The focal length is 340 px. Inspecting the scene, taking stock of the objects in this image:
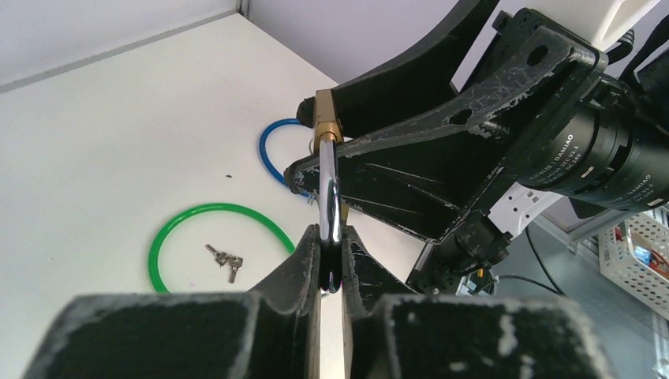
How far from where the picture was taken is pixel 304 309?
6.1 centimetres

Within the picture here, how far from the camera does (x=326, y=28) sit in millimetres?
840

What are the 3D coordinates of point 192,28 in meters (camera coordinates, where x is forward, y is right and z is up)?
(0.793, -0.338, 0.382)

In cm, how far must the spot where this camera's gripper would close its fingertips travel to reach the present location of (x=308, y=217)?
45.1

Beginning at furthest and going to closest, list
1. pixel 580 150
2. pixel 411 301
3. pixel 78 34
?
pixel 78 34, pixel 580 150, pixel 411 301

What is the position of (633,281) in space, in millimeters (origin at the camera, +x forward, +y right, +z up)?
(731, 646, -197)

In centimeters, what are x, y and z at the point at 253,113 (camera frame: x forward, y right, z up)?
(69.8, -17.0, 16.0)

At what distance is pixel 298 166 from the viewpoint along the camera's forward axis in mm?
156

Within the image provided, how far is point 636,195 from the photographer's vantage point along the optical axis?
179 mm

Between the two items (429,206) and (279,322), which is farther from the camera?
(429,206)

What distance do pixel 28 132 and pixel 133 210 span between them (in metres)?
0.21

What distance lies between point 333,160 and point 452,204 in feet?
0.20

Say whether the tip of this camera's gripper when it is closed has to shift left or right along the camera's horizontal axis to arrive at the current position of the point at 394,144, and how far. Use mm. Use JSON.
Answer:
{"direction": "right", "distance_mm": 26}

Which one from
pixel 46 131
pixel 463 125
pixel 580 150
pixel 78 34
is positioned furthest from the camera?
pixel 78 34

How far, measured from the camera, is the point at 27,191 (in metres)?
0.47

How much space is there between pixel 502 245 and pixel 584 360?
1.732 feet

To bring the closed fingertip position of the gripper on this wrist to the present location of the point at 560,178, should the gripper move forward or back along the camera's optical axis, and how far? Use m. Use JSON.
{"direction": "forward", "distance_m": 0.023}

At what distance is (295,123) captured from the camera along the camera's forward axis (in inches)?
28.27

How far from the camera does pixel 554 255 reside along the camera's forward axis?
749 mm

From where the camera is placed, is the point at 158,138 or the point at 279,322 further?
the point at 158,138

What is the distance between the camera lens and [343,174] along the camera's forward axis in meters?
0.16

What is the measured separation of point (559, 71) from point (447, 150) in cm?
4.9

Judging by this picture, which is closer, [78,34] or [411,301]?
[411,301]

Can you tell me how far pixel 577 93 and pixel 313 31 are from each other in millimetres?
843

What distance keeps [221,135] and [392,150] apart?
0.55 metres

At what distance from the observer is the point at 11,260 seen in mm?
420

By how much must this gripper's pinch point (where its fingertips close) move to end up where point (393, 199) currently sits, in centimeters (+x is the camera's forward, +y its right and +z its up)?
(1.5, 2.9, 1.4)
